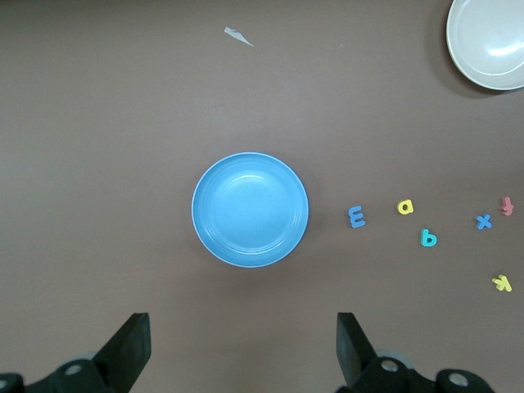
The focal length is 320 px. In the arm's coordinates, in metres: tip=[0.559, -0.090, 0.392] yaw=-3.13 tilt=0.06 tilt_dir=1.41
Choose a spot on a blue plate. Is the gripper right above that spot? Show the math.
Blue plate: pixel (250, 209)
Spot straight below the gripper: (261, 202)
Error right in the image ≈ -0.020 m
Error up in the image ≈ -0.012 m
Image right, in the arm's axes = (cos(yaw), sin(yaw)) = (cos(-3.13), sin(-3.13)) = (-1.000, -0.012)
Image up, in the arm's axes = (-sin(yaw), cos(yaw)) = (0.012, -1.000)
Move = error right · image right + error up · image up = -0.020 · (-1.000, -0.012) + (-0.012) · (0.012, -1.000) = (0.020, 0.012) m
Goal = tip + move = (0.559, -0.090) + (0.020, 0.012) = (0.579, -0.078) m
Distance to move = √(0.020² + 0.012²) = 0.023 m
Lined up (within 0.02 m)? 0.023 ≥ 0.02, so no
